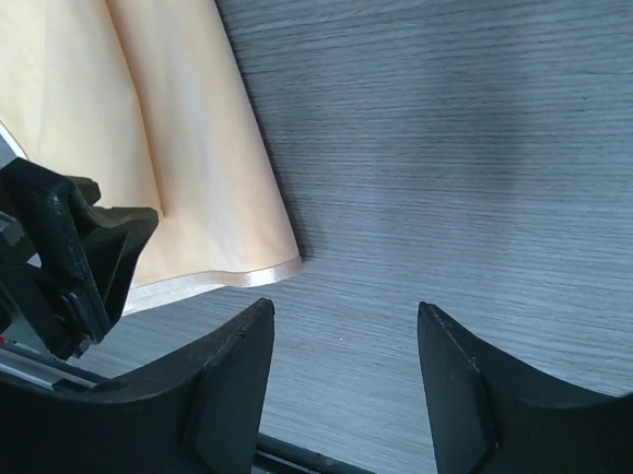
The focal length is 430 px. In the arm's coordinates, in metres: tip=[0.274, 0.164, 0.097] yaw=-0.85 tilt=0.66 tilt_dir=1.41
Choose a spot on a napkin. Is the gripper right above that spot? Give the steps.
Napkin: pixel (186, 142)
Where the gripper would land: (418, 243)
Gap right in the image ~ -0.145 m
Gap up in the image ~ 0.042 m
Image right, in the arm's axes = (cos(yaw), sin(yaw)) = (cos(-0.85), sin(-0.85)) = (0.660, -0.751)
Image up, in the arm's axes = (-sin(yaw), cos(yaw)) = (0.751, 0.660)
Move = gap right * image right + gap up * image up = -0.145 * (0.660, -0.751) + 0.042 * (0.751, 0.660) = (-0.064, 0.137) m
Target = tip + move = (0.274, 0.164) + (-0.064, 0.137) = (0.210, 0.301) m
Length of the move = sqrt((-0.064)**2 + 0.137**2) = 0.151 m
Lined up (within 0.02 m)? 0.151 >= 0.02, so no
